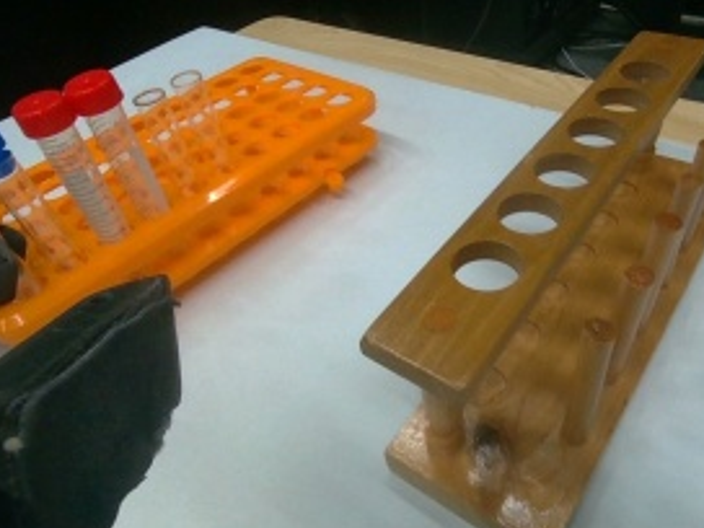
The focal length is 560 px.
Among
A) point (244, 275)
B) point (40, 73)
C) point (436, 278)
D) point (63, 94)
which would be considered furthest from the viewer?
point (40, 73)

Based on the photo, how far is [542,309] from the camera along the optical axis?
24.9 centimetres

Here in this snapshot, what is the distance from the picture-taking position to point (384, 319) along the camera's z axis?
16.6cm

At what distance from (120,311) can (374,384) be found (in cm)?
18.7

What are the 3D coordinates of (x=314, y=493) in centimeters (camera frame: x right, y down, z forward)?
(-1.4, 8.9, 22.0)

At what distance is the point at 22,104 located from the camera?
23.2cm

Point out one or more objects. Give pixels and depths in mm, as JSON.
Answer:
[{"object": "wooden tube rack", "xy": [568, 200], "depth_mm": 192}]

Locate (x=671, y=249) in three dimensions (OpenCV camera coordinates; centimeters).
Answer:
(11.5, -0.5, 19.4)

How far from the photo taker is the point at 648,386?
0.749ft

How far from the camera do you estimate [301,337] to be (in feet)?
0.918

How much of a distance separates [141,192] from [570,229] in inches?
7.82

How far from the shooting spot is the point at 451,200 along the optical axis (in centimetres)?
34.0

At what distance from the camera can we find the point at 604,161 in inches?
8.07

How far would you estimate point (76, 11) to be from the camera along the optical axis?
3.540 feet

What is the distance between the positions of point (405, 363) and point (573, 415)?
7.5 cm

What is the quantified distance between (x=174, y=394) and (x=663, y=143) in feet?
1.199

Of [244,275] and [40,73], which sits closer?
[244,275]

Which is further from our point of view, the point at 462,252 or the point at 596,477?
the point at 596,477
